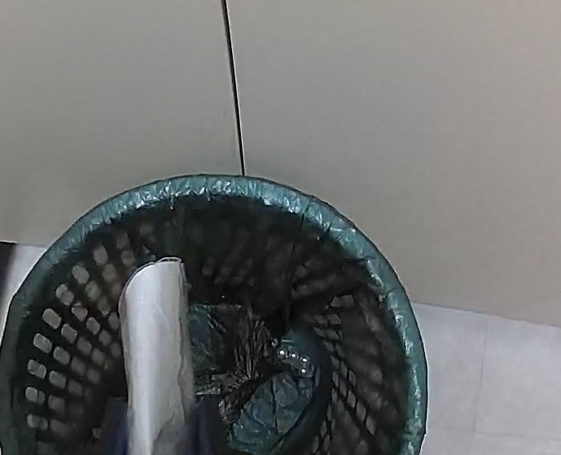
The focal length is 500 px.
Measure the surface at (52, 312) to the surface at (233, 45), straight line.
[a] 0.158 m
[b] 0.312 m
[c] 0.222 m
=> c
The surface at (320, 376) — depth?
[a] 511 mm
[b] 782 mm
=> a
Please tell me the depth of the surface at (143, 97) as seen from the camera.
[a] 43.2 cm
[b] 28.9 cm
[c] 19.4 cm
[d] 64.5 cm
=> b
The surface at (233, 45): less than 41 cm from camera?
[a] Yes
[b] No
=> a
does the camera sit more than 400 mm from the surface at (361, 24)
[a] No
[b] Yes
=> a
